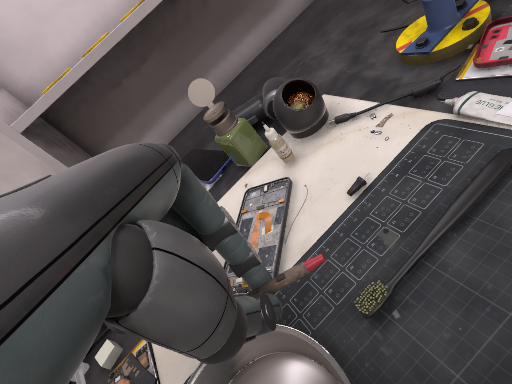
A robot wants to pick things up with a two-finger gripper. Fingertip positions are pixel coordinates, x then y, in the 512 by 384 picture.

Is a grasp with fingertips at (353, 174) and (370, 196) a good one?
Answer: Yes

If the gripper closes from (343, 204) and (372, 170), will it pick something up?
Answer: No

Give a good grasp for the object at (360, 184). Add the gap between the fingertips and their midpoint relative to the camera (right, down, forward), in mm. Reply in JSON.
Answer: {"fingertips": [[345, 176], [372, 199]], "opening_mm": 48, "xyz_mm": [105, -5, 312]}

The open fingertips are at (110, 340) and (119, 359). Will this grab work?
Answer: Yes

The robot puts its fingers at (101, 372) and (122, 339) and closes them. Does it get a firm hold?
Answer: Yes

